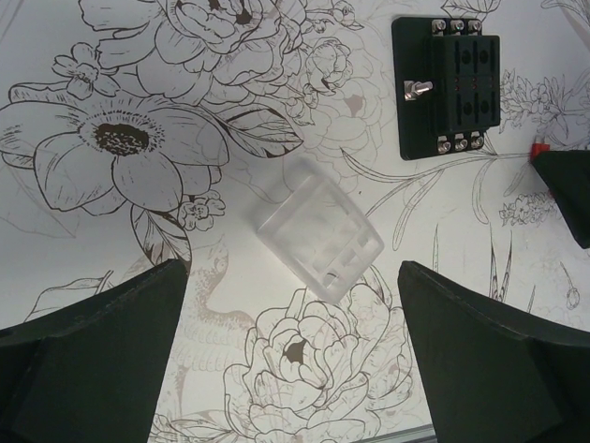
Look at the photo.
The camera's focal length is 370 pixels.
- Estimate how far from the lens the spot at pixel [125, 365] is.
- 3.8 inches
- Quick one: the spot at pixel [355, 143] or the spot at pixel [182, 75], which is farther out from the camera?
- The spot at pixel [355, 143]
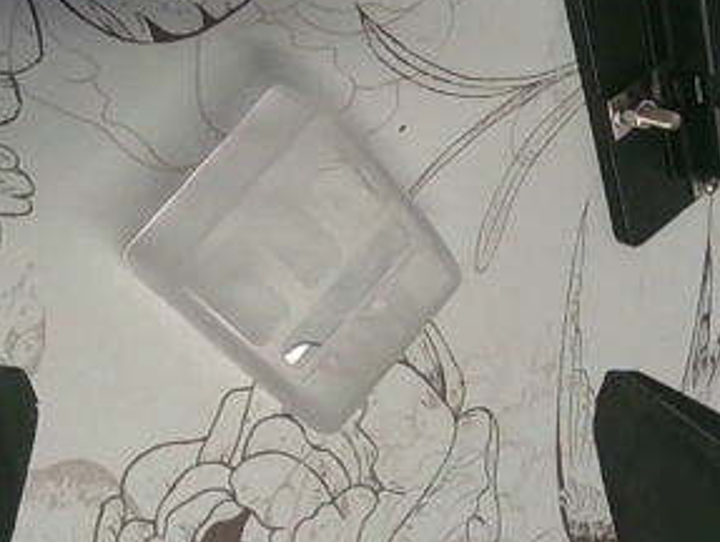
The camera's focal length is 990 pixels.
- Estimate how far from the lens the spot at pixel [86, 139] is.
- 7.1 inches
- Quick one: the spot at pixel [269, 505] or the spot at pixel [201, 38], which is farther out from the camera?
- The spot at pixel [269, 505]
